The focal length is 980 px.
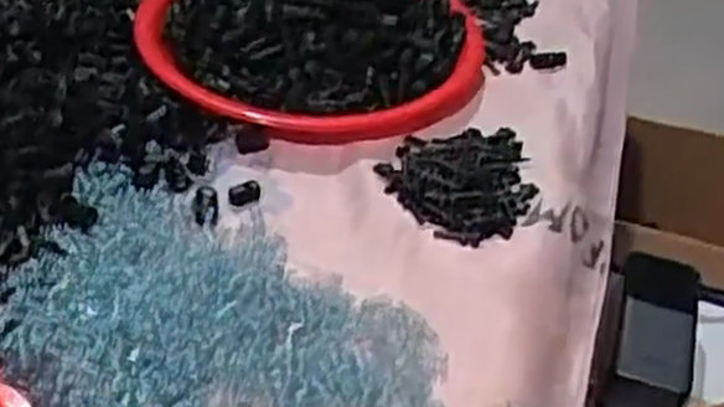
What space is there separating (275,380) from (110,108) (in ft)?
0.785

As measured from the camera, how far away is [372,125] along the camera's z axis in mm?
675

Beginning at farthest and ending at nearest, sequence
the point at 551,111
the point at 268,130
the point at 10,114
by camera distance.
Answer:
1. the point at 551,111
2. the point at 268,130
3. the point at 10,114

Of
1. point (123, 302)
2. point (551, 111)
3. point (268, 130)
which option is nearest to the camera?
point (123, 302)

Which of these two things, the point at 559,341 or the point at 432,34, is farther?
the point at 432,34

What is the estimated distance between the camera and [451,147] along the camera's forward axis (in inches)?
26.44

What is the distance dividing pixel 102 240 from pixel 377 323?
168 mm

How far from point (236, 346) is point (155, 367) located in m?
0.046

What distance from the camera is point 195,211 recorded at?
0.604 meters

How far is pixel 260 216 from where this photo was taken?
61.4 cm

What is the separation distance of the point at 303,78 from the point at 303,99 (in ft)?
0.072

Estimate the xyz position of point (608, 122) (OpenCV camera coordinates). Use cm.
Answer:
(17.8, -5.9, 73.2)

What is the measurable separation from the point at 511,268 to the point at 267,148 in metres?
0.188

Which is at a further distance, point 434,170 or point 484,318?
point 434,170

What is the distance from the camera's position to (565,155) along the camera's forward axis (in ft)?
2.279

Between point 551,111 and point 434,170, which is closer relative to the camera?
point 434,170

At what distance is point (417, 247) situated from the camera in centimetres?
59.3

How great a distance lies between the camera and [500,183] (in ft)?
2.119

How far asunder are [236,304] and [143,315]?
0.053 meters

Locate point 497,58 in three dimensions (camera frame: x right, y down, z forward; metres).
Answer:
(0.107, -0.115, 0.792)

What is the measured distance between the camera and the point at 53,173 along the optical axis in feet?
1.934

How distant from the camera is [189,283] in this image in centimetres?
55.0

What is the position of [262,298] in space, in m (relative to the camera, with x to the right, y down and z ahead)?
(-0.056, 0.053, 0.546)
